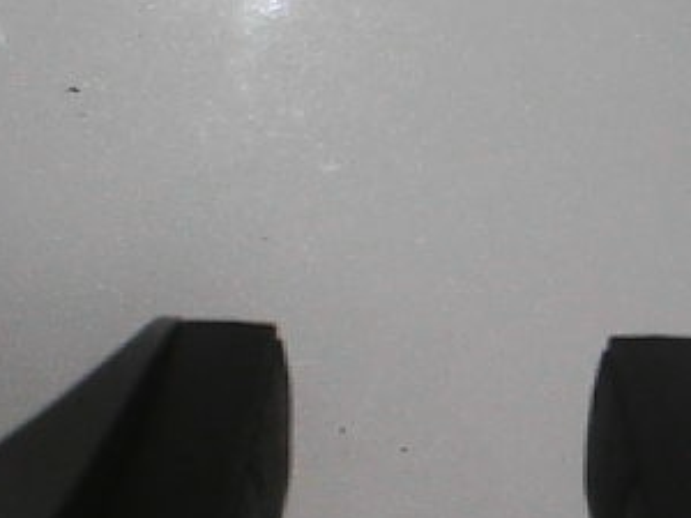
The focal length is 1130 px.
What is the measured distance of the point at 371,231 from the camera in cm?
29.6

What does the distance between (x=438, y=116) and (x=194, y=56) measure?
0.069 metres

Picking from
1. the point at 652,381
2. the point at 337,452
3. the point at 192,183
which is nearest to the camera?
the point at 652,381

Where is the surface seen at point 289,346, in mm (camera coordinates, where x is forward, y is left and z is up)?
(289, 14, -22)

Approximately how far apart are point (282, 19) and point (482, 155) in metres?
0.068

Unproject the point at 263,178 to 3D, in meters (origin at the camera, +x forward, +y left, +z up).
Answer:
(0.301, 0.022, 0.021)

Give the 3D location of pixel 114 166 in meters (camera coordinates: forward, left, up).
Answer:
(0.303, 0.060, 0.024)

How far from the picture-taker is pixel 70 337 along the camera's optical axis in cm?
29.1

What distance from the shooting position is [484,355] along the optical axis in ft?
0.939

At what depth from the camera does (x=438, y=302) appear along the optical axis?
0.952 feet

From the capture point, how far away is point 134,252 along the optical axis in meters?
0.297

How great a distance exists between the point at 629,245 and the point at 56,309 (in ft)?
0.482

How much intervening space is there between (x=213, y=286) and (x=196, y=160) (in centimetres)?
3.5

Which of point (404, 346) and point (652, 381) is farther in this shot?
point (404, 346)

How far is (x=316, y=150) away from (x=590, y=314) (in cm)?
8.4

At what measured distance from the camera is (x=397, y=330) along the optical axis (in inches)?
11.37

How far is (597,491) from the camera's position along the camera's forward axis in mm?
112

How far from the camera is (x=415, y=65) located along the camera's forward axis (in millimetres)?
308

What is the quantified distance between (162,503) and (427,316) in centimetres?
20.2

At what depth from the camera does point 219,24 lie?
0.313 metres

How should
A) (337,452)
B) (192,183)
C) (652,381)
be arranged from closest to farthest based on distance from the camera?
(652,381) → (337,452) → (192,183)

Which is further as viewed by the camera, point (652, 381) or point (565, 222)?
point (565, 222)
